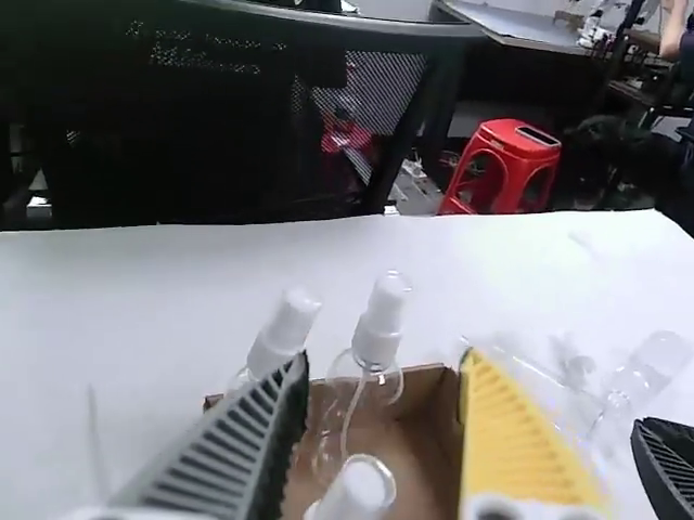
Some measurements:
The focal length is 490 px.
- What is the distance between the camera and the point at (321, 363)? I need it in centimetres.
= 37.4
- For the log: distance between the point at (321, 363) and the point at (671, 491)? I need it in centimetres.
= 23.6
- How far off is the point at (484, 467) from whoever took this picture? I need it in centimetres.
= 8.7
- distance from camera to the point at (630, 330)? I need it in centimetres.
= 46.8
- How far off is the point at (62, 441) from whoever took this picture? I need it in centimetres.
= 29.4
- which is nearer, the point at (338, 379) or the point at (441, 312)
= point at (338, 379)
